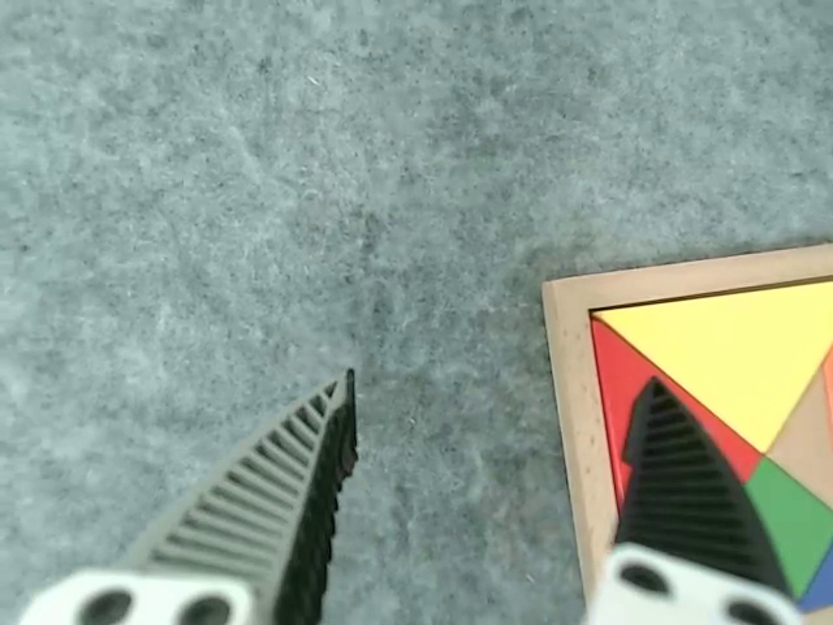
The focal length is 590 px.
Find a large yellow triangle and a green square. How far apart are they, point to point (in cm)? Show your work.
Large yellow triangle: at (745, 352), depth ≈ 17.9 cm
Green square: at (797, 520), depth ≈ 18.0 cm
Offset across the image ≈ 5.4 cm
Depth offset = 18.0 − 17.9 = 0.1 cm
Distance = √(offset across the image² + depth offset²) = √(5.4² + 0.1²) = 5.4 cm
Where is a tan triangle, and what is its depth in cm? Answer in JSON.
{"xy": [802, 449], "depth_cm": 18.1}
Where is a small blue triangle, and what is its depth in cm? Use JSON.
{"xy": [816, 598], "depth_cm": 18.0}
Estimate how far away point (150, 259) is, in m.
0.155
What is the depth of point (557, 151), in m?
0.181
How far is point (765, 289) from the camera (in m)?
0.182
